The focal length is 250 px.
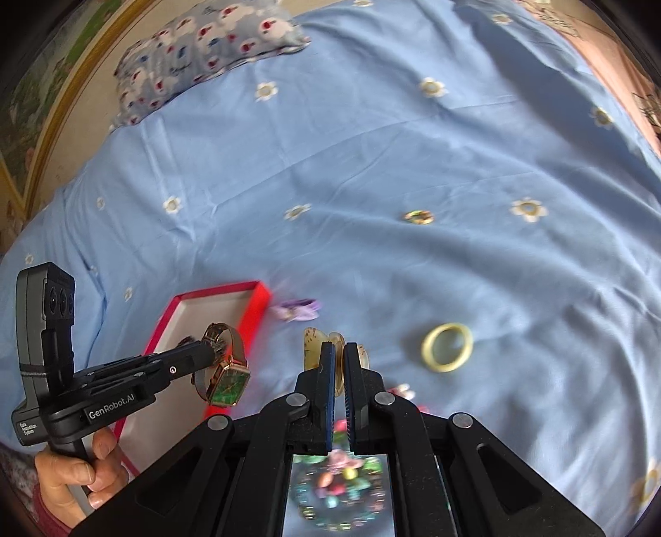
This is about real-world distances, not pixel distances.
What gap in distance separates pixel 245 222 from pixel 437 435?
465mm

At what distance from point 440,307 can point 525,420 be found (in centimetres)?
11.5

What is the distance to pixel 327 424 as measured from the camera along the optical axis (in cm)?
7.1

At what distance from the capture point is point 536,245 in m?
0.186

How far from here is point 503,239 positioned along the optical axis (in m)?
0.201

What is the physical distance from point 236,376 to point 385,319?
0.130 meters

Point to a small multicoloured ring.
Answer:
(418, 216)

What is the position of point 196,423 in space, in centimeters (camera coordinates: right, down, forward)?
(-15.3, 15.4, 21.8)

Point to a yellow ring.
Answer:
(448, 347)

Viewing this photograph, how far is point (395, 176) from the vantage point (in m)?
0.347

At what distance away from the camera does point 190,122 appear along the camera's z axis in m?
0.419

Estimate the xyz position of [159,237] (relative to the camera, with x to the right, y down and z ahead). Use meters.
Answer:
(-0.435, -0.114, 0.510)

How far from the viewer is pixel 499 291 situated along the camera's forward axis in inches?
7.03

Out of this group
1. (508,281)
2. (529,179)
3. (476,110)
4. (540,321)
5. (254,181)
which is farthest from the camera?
(254,181)

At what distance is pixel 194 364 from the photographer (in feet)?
0.521

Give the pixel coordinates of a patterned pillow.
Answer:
(207, 54)

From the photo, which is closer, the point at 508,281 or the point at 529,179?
the point at 508,281

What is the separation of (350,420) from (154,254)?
2.160 ft

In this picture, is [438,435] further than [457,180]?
No

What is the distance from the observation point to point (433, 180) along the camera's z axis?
31.4 centimetres
